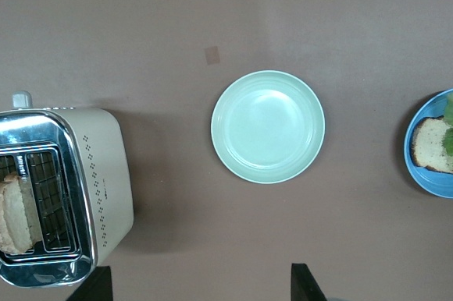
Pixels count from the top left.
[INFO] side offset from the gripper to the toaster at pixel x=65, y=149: left by 193 mm
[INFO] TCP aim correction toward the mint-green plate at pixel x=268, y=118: right by 91 mm, then up by 97 mm
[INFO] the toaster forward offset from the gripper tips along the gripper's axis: 228 mm
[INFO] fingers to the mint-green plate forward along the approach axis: 389 mm
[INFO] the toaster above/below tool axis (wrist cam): up by 52 mm
